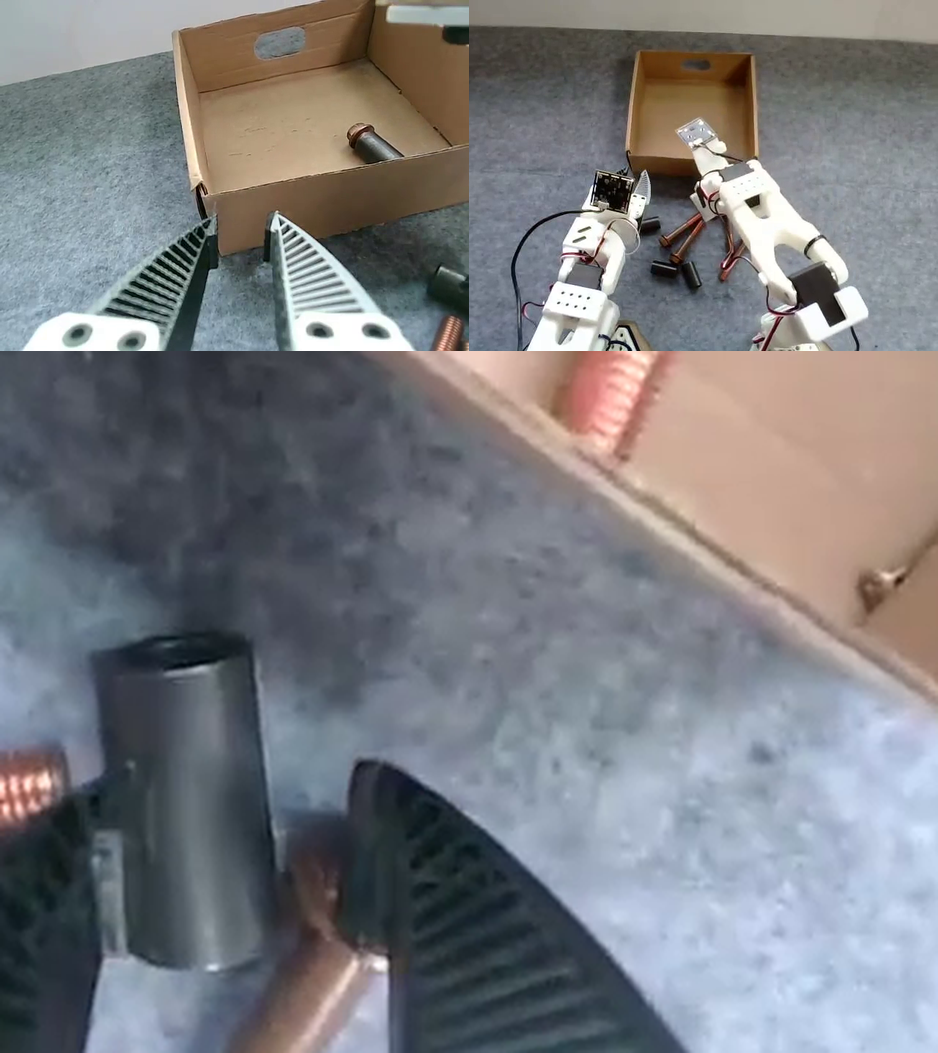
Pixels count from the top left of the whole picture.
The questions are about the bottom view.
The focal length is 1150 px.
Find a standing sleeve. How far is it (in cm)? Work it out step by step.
Location: (179, 738)
Endpoints: (161, 636), (196, 968)
Size in the image = √((196 − 161)² + (968 − 636)²) = 334 px
True size ≈ 3.3 cm
Distance = focal length × true size / size in the image = 1150 × 3.3 / 334 = 11.4 cm
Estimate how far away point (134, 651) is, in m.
0.12
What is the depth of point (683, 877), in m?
0.14
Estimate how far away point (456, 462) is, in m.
0.13
